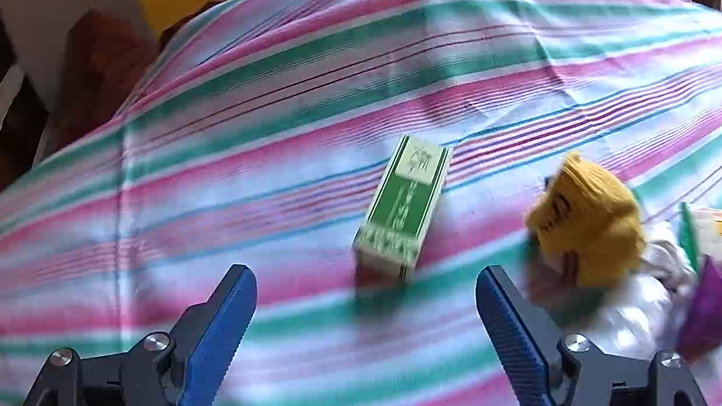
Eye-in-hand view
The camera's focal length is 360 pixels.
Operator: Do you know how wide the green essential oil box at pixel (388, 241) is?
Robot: 3.0 centimetres or so.
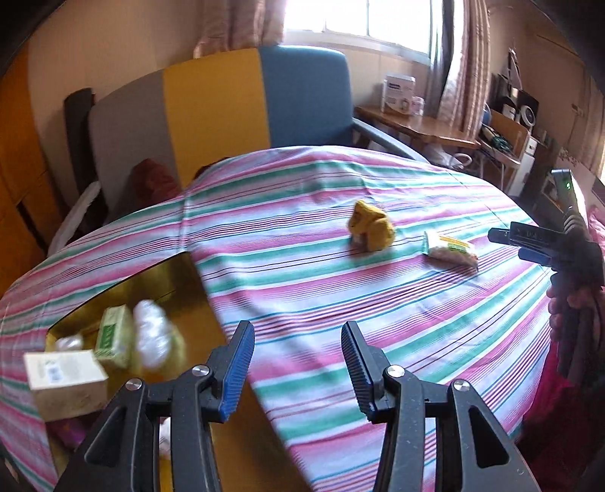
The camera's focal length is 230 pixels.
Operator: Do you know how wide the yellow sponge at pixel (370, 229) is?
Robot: 6.8 centimetres or so.
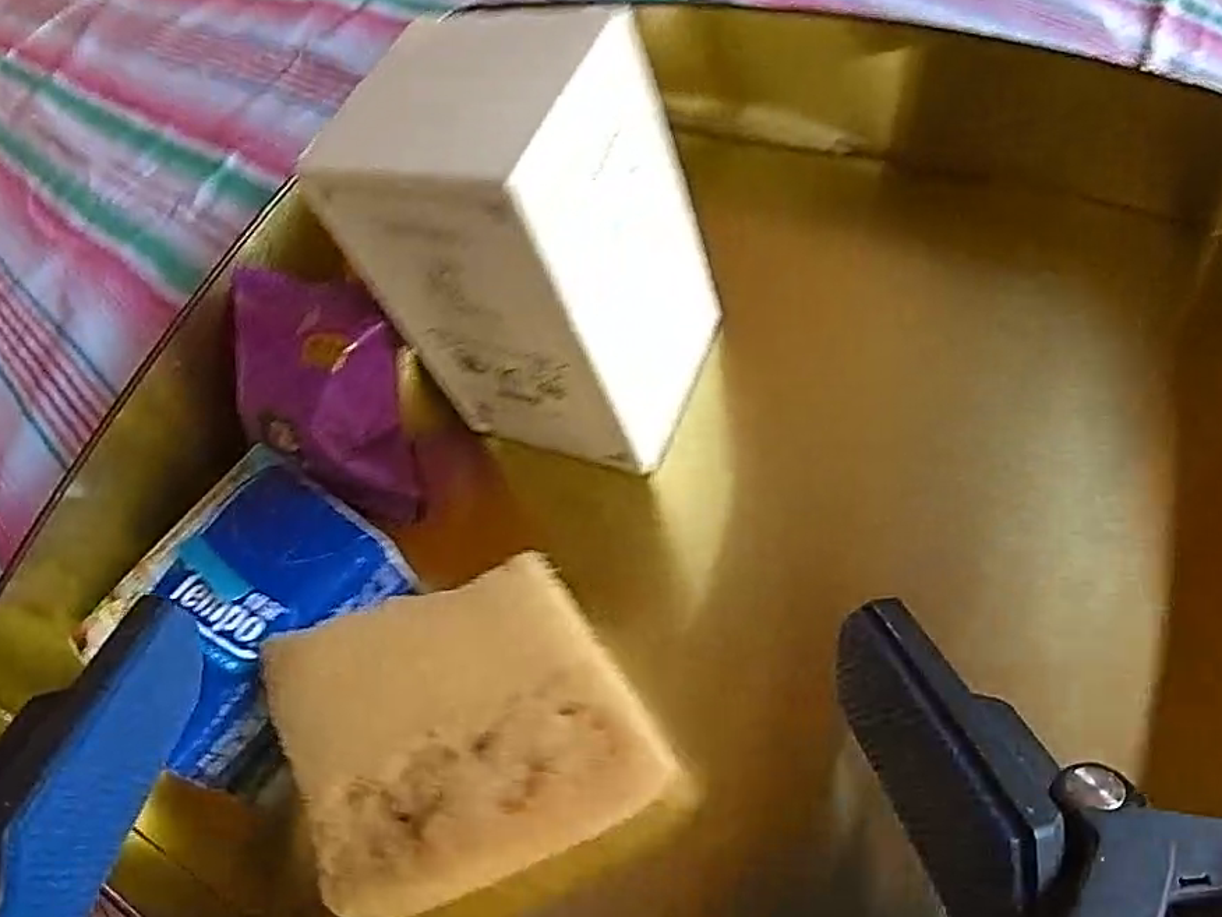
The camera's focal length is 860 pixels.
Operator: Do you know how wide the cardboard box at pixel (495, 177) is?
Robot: 7.2 centimetres or so.
